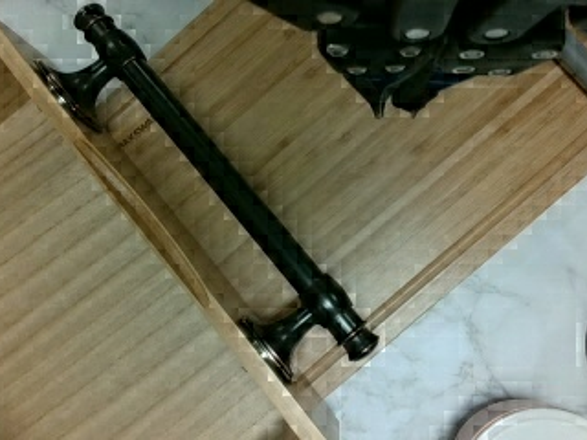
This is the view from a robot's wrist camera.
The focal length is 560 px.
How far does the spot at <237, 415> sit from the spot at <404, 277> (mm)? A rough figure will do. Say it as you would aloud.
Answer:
one hundred sixty-six millimetres
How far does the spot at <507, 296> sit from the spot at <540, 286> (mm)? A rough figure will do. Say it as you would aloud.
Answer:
twenty-five millimetres
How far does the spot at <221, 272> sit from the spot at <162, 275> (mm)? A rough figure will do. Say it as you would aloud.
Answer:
forty-eight millimetres
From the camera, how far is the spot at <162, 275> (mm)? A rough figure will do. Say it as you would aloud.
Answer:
four hundred forty-seven millimetres
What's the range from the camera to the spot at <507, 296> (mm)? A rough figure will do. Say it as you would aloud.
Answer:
four hundred thirty-two millimetres
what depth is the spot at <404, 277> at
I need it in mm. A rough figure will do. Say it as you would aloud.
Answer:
four hundred thirty-four millimetres
